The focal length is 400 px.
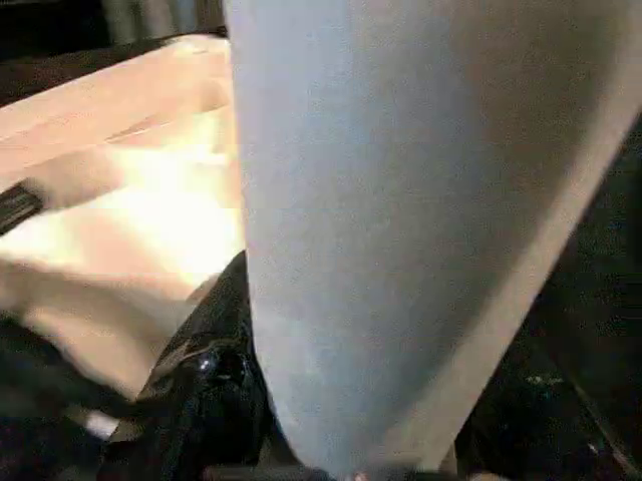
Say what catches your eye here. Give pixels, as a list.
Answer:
- tube (402, 201)

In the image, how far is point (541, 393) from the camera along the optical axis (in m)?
0.065
